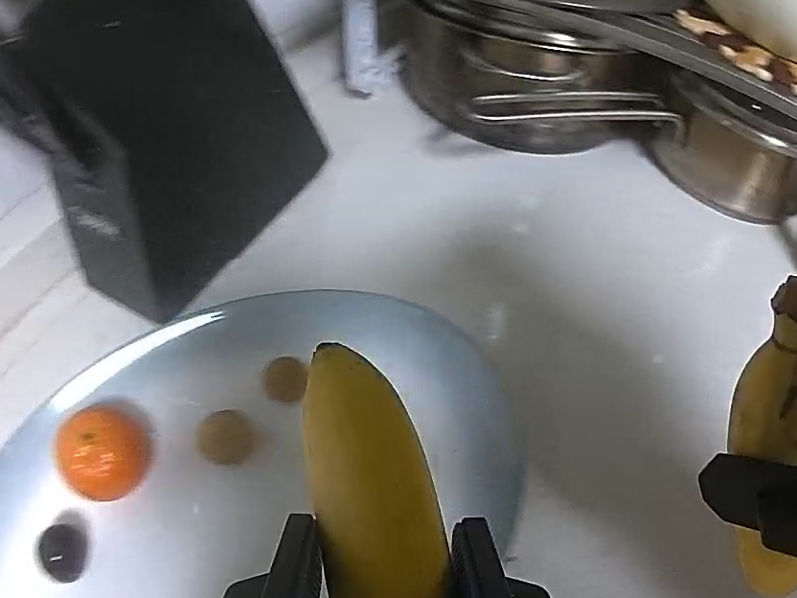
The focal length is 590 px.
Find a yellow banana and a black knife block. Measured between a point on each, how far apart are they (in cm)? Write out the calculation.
Yellow banana: at (375, 501), depth ≈ 11.2 cm
Black knife block: at (164, 118), depth ≈ 24.5 cm
Gap across the image ≈ 18.0 cm
Depth gap = 24.5 - 11.2 = 13.3 cm
Distance = sqrt(gap across the image^2 + depth gap^2) = sqrt(18.0^2 + 13.3^2) = 22.4 cm
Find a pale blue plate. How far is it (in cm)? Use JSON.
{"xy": [164, 597], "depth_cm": 24.7}
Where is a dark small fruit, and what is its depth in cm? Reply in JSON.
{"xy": [63, 549], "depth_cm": 23.7}
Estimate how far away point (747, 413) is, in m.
0.119
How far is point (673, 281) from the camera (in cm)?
34.4
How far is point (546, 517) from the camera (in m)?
0.268
